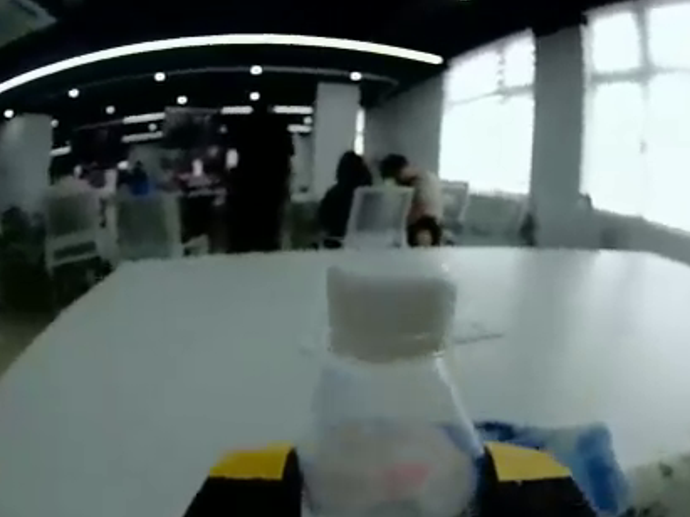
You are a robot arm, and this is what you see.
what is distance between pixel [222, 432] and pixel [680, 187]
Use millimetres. 2547 mm
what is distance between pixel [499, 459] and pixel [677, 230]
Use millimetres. 2421 mm
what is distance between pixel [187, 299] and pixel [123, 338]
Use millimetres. 170 mm
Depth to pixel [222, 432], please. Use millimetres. 270 mm
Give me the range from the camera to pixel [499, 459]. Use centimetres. 8.2 cm
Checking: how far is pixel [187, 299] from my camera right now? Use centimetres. 59.6 cm
